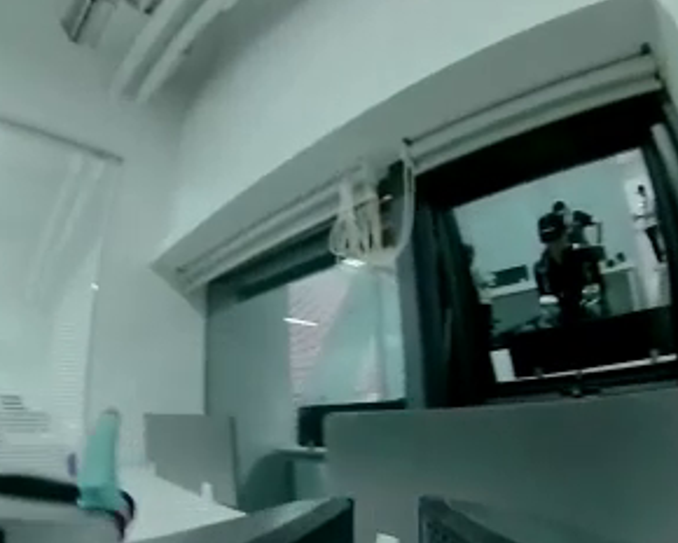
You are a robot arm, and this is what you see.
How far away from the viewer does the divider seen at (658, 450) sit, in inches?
approx. 9.4 inches
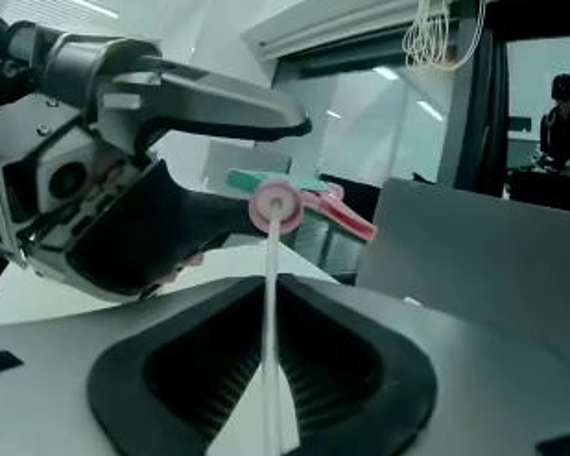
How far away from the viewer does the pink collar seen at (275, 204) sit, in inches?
approx. 5.4 inches
